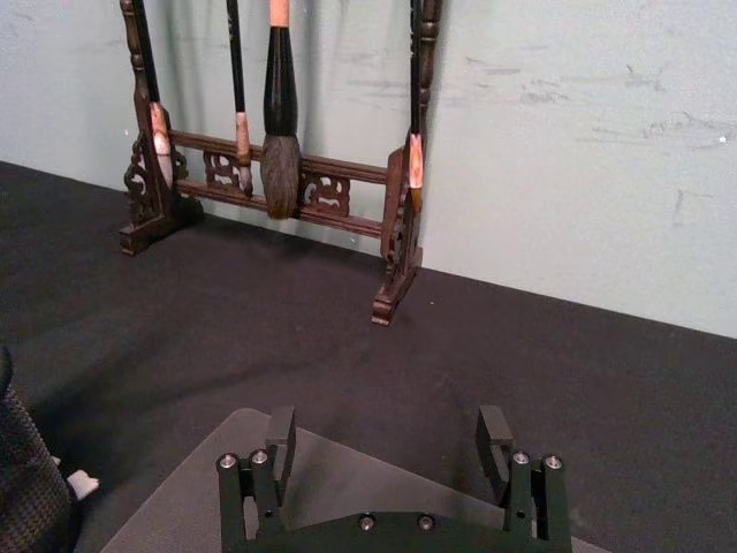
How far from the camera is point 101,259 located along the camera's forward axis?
1.359ft

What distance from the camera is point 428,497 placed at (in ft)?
0.759

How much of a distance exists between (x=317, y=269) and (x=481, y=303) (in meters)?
0.150

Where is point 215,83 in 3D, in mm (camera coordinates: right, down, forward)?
(-144, -186, 433)

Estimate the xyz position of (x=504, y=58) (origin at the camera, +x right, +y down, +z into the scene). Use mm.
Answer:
(100, -157, 323)

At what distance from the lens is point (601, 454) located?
0.257 m

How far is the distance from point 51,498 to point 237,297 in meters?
0.201

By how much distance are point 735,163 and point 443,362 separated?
23.4 centimetres

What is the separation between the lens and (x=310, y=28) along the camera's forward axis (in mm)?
370

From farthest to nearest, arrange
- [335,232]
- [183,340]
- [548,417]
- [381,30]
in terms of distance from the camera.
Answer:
[335,232], [381,30], [183,340], [548,417]

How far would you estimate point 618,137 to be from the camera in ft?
1.041

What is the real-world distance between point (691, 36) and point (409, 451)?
0.304 m

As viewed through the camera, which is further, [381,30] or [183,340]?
[381,30]

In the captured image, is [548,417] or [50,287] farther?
[50,287]

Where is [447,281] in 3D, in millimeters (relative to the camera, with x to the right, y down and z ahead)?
(73, 4, 408)

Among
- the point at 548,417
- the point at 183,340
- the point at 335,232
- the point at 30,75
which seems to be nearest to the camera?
the point at 548,417

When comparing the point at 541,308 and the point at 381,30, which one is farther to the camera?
the point at 541,308

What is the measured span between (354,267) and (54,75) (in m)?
0.423

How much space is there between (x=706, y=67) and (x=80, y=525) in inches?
17.07

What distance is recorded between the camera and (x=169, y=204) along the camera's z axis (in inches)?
17.38

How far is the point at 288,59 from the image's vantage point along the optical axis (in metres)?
0.315

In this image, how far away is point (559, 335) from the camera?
346 mm

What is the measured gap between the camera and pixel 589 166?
333 millimetres
